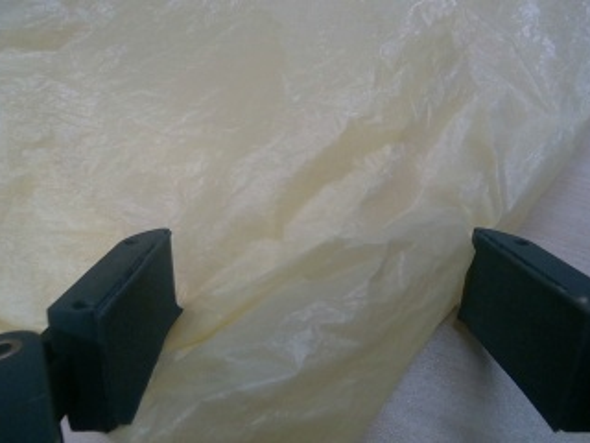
Q1. Out of the spot at <461, 24> and the spot at <279, 165>, which is closer in?
A1. the spot at <279, 165>

Q2. Could you estimate how far the spot at <476, 185> is from the camera, in m?
A2. 0.109 metres

Q3. Let me know the depth of the spot at <286, 157>. [m]
A3. 0.121 metres

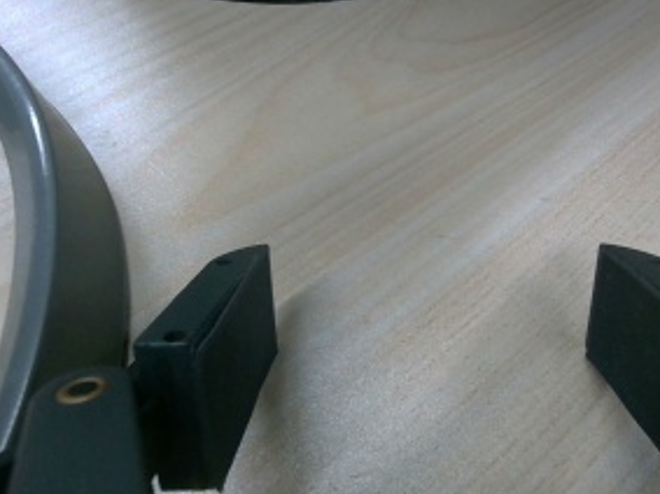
Q4. Out of the spot at <227, 85> and the spot at <364, 443>, which is closer in?
A4. the spot at <364, 443>

Q5. Could you estimate how far the spot at <92, 94> is from the camera, in m?
A5. 0.154 metres

Q6. Let me know the depth of the spot at <353, 462>. [m]
A6. 0.096 metres

